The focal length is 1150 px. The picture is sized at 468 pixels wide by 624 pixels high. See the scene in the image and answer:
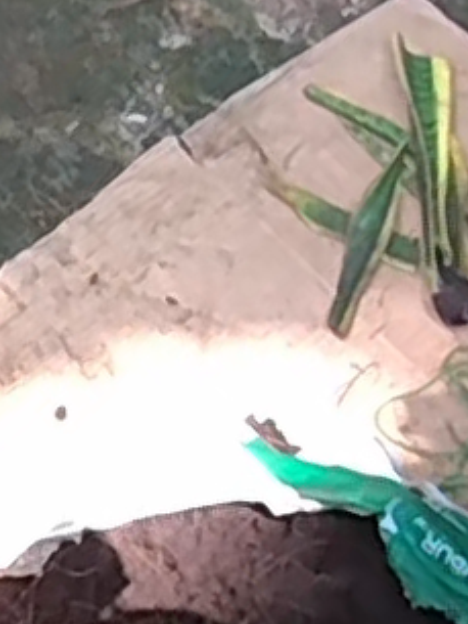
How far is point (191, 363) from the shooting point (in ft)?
2.463

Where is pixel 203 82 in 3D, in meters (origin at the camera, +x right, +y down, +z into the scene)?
(-0.023, -0.175, 0.876)

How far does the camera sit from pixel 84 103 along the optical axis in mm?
860

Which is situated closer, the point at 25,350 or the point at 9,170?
the point at 25,350

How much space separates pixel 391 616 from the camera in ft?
2.075

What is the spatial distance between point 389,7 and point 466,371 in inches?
12.63

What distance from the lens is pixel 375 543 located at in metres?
0.648

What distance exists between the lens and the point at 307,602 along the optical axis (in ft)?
2.050

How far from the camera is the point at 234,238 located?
797 millimetres

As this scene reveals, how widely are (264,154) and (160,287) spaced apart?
0.130m

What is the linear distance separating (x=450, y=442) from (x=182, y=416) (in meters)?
0.163

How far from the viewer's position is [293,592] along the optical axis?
635 mm

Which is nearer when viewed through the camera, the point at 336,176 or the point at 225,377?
the point at 225,377

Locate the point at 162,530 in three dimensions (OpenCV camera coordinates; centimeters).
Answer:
(-4.0, 12.0, 65.1)

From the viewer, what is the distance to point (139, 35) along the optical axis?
90.5 centimetres

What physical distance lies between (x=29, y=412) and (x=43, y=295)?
84 millimetres

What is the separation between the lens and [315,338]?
2.505 ft

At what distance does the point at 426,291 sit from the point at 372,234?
0.053 metres

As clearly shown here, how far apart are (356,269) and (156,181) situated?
15.5 centimetres

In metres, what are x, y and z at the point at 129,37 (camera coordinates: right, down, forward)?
(-0.082, -0.218, 0.902)
